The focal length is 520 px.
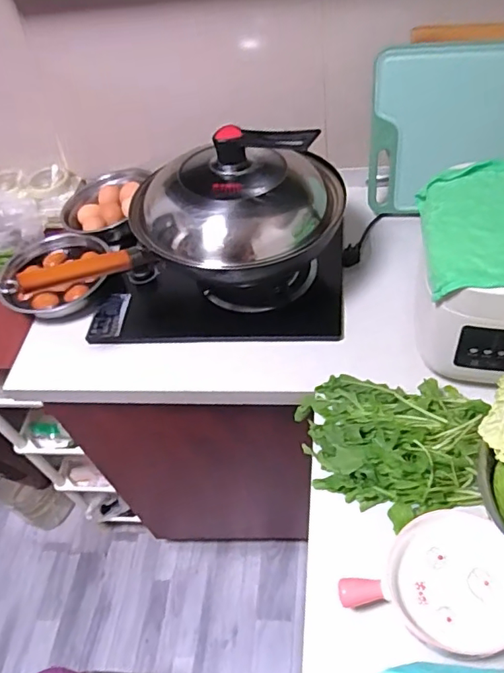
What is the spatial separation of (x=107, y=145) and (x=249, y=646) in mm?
1186

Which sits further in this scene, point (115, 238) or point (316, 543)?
point (115, 238)

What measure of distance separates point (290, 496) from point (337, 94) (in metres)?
0.823

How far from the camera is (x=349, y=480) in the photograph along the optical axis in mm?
643

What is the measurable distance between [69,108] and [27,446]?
2.218 feet

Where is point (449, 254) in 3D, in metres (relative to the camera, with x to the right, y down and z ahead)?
(0.241, -0.097, 0.633)

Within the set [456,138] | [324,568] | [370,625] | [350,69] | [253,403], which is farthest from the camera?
[350,69]

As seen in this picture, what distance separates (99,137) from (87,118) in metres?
0.047

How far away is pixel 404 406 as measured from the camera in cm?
69.9

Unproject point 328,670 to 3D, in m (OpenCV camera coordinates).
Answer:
(0.084, 0.363, 0.527)

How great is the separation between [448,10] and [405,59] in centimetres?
13.1

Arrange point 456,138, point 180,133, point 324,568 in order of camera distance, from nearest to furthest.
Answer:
point 324,568, point 456,138, point 180,133

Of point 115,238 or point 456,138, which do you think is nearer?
point 456,138

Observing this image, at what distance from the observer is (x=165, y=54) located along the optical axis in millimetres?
989

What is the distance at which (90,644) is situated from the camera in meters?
1.244

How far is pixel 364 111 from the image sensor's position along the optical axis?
1.088m

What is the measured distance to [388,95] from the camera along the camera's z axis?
873 millimetres

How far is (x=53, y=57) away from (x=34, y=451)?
2.437 ft

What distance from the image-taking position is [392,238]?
3.069 ft

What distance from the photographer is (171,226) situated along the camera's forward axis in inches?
31.90

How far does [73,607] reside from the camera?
1.317 metres

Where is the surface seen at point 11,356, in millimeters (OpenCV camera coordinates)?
(-405, 39, 916)

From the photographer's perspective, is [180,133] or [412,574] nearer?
[412,574]
